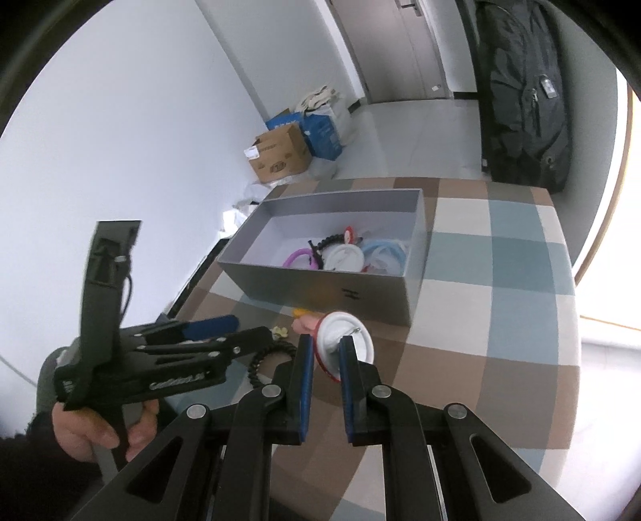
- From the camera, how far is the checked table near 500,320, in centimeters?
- 15.6 centimeters
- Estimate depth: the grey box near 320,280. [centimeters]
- 18.0 centimeters
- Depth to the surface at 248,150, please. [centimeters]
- 105.6 centimeters
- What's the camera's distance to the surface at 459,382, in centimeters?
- 14.4 centimeters
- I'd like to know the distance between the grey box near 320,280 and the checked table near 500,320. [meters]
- 0.146 meters
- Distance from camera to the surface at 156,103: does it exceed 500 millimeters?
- yes
